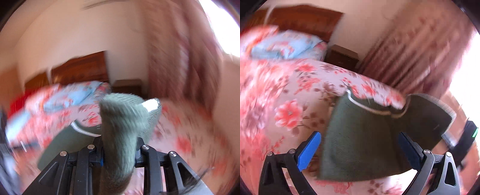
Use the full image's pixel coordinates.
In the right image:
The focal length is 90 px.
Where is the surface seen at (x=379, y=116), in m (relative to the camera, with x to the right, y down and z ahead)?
(0.066, 0.041, 0.302)

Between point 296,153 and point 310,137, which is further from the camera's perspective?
point 310,137

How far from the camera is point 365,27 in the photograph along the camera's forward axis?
1.16 metres

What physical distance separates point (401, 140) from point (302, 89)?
0.27 m

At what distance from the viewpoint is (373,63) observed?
1.24 metres

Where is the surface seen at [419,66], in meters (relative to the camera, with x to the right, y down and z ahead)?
(0.447, -0.284, 0.539)

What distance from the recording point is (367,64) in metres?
1.39

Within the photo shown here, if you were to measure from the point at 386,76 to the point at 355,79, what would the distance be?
621 mm

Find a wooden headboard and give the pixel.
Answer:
(303, 19)

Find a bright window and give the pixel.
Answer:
[465, 75]

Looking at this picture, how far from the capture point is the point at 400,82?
0.70 metres

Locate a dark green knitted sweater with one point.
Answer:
[360, 142]

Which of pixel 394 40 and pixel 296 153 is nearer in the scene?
pixel 296 153

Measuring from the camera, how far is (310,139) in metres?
0.09

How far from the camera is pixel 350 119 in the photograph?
0.775 ft

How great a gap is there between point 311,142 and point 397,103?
1.565 ft

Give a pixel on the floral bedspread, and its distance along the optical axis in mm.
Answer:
(285, 105), 177 mm

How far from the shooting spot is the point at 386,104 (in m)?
0.41

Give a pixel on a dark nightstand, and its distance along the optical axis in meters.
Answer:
[342, 57], 1.242 meters

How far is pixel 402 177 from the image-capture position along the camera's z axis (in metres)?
0.20

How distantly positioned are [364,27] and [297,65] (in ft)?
4.88

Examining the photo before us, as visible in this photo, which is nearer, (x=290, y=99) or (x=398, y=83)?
(x=290, y=99)
